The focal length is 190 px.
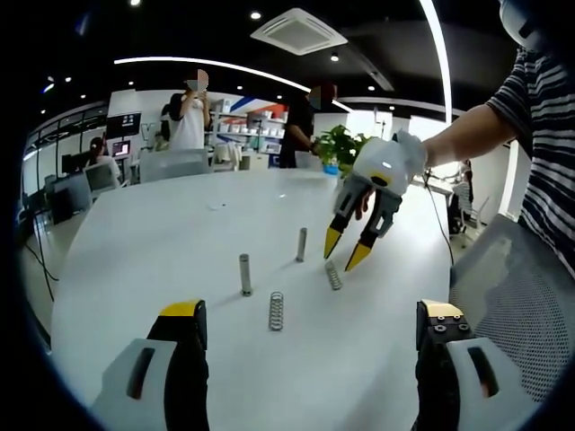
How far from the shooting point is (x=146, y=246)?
0.267m

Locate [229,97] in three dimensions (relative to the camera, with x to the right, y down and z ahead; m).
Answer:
(-1.877, -3.102, 3.785)

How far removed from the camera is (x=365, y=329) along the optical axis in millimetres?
189

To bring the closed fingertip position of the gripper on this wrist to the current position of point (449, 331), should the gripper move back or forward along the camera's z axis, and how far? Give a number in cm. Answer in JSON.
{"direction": "back", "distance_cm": 5.7}

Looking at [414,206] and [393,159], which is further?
[414,206]

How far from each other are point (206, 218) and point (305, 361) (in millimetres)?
394

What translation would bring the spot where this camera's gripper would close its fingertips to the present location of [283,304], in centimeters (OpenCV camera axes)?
(-2.9, 4.5, 10.2)

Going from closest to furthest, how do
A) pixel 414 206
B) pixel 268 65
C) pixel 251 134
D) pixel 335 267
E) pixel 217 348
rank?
pixel 217 348
pixel 335 267
pixel 414 206
pixel 268 65
pixel 251 134

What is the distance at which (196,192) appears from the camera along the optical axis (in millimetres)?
631

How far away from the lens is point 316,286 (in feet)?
0.843

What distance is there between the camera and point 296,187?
0.864 metres

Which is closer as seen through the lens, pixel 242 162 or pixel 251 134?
pixel 242 162

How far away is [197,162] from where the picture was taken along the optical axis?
1011 mm

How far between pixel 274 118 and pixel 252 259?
5211mm

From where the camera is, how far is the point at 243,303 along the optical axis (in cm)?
20.8

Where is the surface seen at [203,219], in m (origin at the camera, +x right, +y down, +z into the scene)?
(-0.245, -0.003, 0.418)

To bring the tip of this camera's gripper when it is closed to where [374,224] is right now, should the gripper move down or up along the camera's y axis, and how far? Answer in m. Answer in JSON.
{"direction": "up", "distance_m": 0.054}

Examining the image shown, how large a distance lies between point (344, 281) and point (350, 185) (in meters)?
0.144

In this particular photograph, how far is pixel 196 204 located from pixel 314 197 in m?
0.426

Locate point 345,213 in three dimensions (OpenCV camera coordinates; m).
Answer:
(0.059, -0.011, 0.266)

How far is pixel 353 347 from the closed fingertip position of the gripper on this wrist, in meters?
0.103

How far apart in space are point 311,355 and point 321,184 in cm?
91.5

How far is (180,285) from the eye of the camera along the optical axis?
0.682 ft

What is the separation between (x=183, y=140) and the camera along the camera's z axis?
1080mm

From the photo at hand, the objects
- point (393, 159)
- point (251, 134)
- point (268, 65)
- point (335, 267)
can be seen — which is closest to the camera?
point (393, 159)

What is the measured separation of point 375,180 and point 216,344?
0.837 feet

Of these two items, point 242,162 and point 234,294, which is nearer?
point 234,294
